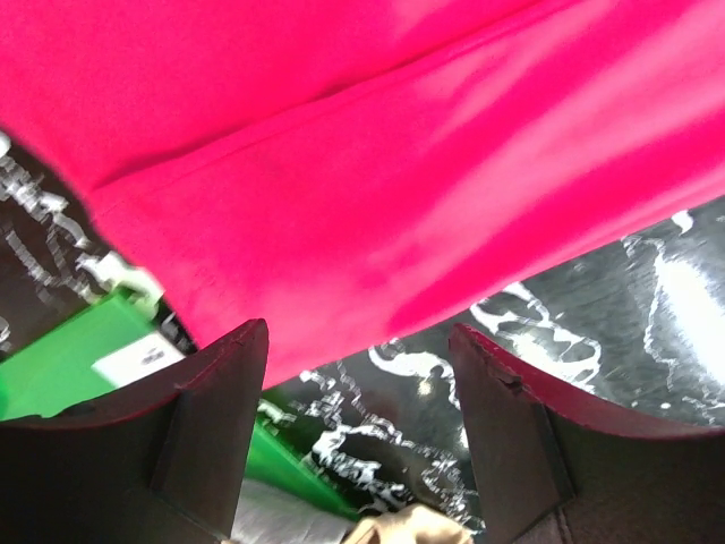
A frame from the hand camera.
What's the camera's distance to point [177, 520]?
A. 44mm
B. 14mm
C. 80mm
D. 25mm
C

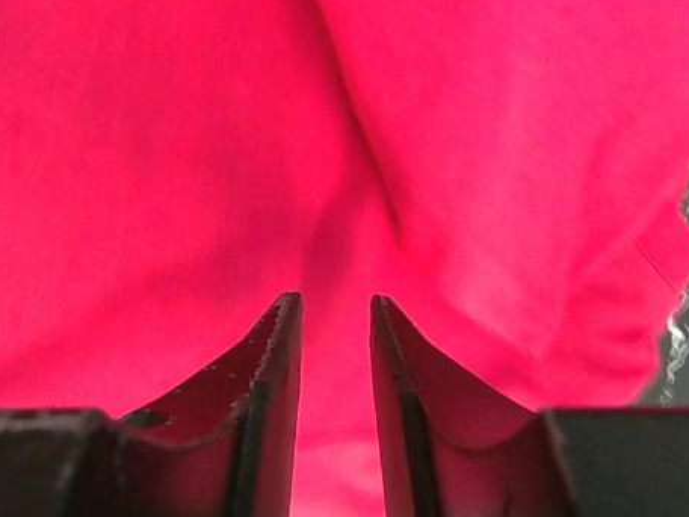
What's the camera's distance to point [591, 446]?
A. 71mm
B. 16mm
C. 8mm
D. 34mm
D

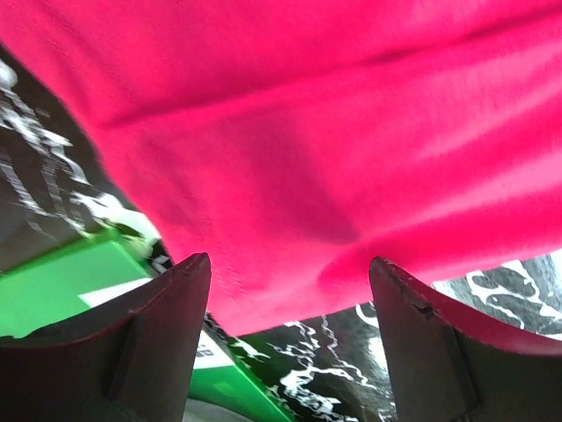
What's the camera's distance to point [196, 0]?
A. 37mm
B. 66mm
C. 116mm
C

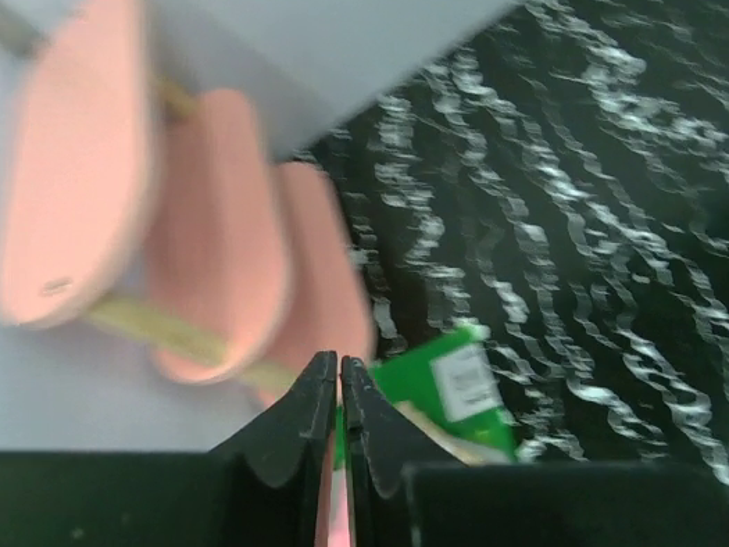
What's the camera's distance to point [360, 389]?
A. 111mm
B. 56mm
A

